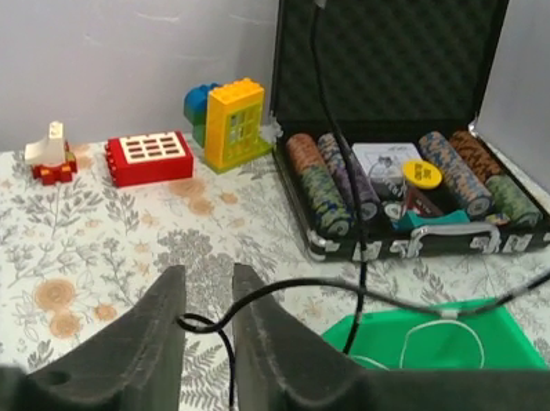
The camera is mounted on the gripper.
[request] The red block at column 149, row 157, length end to end? Answer in a sentence.
[reply] The object referred to as the red block at column 149, row 157 is roughly 10.1 centimetres long.
[request] Is it the green bin or the red block at column 149, row 157 that's farther from the camera? Answer in a sentence.
[reply] Comparing the red block at column 149, row 157 and the green bin, the more distant object is the red block.
